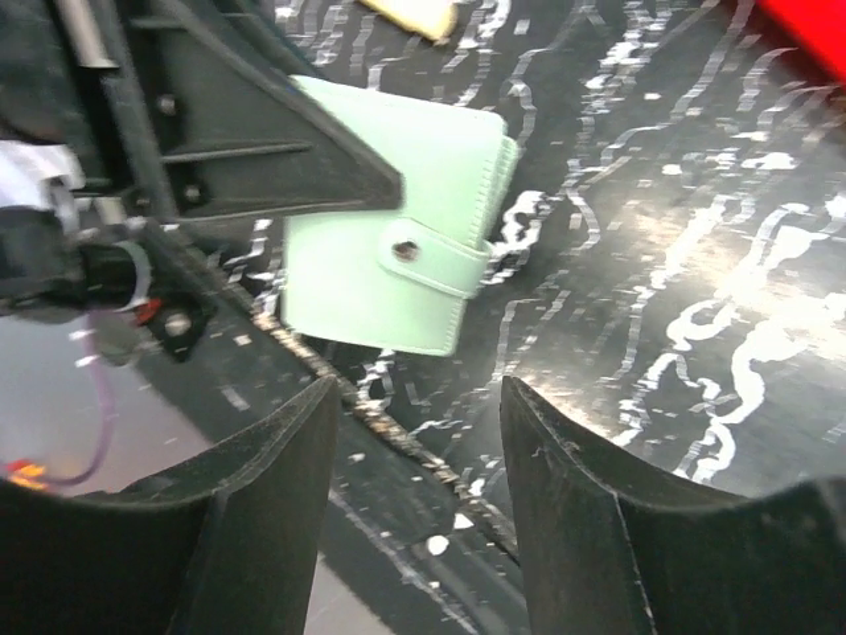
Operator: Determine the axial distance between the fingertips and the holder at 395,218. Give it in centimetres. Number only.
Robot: 7.4
